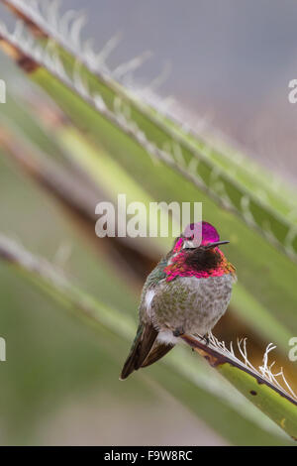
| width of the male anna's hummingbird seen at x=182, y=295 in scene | 3.8cm |
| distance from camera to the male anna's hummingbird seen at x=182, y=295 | 49.4cm |
